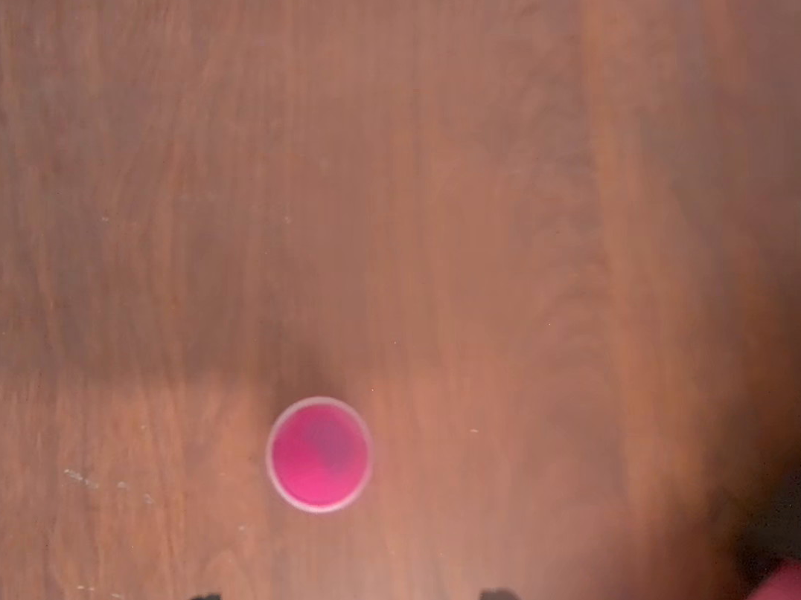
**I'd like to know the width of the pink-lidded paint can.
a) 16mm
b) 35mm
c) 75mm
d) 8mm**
b

